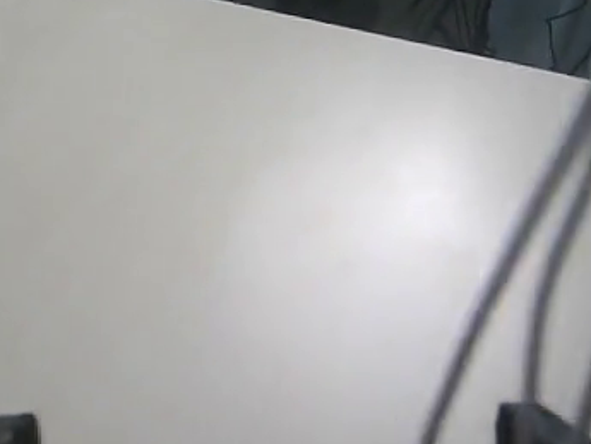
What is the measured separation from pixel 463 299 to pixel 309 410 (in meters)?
0.139

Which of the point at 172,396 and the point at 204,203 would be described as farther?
the point at 204,203

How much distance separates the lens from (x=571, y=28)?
1.612 m

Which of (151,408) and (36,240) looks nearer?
(151,408)

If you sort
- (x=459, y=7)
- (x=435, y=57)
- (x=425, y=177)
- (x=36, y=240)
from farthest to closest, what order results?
(x=459, y=7) → (x=435, y=57) → (x=425, y=177) → (x=36, y=240)

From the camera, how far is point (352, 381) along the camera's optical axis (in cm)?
45.7

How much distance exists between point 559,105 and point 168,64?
33.8 centimetres

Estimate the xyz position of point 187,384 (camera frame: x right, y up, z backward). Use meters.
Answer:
(-0.057, -0.086, -0.441)

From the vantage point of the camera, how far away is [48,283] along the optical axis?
1.607 feet

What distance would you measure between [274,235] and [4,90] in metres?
0.266

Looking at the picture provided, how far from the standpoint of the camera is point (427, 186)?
0.620 meters

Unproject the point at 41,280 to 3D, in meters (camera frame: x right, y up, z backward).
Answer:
(-0.149, -0.034, -0.490)

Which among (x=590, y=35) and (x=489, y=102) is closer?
(x=489, y=102)

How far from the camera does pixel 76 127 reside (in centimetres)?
62.8

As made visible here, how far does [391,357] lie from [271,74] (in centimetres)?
33.4

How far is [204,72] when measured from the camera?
719 millimetres

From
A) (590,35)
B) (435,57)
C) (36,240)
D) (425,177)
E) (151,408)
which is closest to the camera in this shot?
(151,408)

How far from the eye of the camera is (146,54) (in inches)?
28.95

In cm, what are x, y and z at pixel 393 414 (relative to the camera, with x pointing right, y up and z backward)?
(5.1, -10.1, -44.3)

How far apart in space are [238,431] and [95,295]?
126 millimetres

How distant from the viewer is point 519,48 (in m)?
1.920

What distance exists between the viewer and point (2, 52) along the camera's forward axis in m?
0.706

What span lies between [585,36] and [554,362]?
1.210 meters
